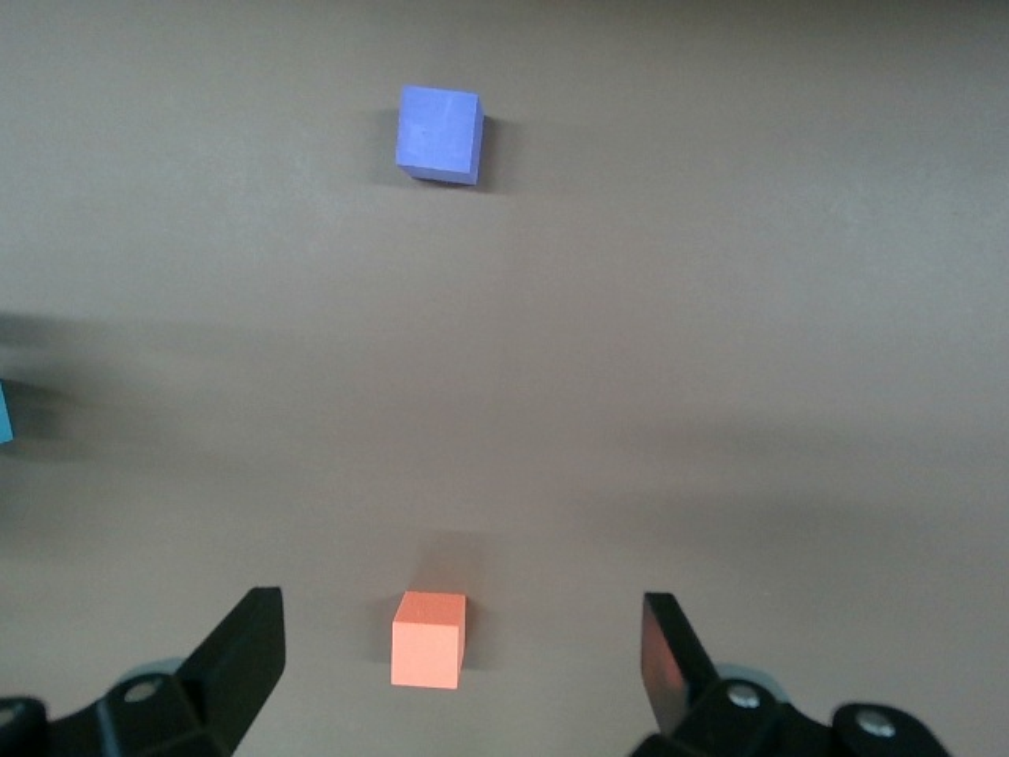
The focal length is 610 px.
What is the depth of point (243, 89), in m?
0.528
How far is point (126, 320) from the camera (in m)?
0.566
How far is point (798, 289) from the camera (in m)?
0.538
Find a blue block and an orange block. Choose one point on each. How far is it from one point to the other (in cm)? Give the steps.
Blue block: pixel (0, 415), depth ≈ 58.0 cm
Orange block: pixel (426, 639), depth ≈ 54.8 cm
Difference across the image ≈ 45.9 cm
Depth difference = 58.0 − 54.8 = 3.2 cm
Distance = √(difference across the image² + depth difference²) = √(45.9² + 3.2²) = 46.0 cm
